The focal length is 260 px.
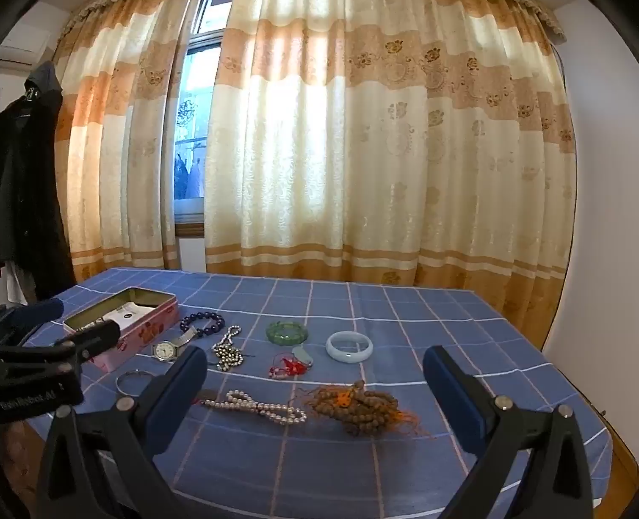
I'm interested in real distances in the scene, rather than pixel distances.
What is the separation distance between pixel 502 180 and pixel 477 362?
0.994m

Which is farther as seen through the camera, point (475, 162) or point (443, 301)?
point (475, 162)

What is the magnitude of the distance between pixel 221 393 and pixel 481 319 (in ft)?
1.714

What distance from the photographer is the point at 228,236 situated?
100.9 centimetres

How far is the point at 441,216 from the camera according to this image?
3.255 ft

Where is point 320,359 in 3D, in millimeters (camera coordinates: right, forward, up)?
(2, 358, -145)

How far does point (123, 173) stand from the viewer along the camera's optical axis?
863mm

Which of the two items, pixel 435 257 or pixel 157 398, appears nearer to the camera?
pixel 157 398

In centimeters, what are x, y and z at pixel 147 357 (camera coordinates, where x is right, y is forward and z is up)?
(-26.0, 31.0, -14.6)

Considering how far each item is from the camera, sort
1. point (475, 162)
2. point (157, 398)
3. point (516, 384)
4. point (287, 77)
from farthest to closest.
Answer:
point (475, 162) > point (287, 77) > point (516, 384) > point (157, 398)

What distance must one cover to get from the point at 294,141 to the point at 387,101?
1.341 feet

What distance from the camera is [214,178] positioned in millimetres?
914

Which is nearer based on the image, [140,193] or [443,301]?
[443,301]

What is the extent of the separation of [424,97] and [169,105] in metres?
1.064

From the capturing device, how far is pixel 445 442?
0.655 feet

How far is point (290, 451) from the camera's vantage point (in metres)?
0.199

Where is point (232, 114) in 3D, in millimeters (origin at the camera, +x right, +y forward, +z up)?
(-341, 881, 588)

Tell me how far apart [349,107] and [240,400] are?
3.223 ft

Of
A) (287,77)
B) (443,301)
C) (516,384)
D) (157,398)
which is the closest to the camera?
(157,398)

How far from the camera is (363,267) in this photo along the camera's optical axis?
1000mm

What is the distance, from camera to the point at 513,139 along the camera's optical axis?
85.8 cm

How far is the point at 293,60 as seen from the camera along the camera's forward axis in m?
0.798

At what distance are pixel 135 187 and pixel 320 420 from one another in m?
1.089
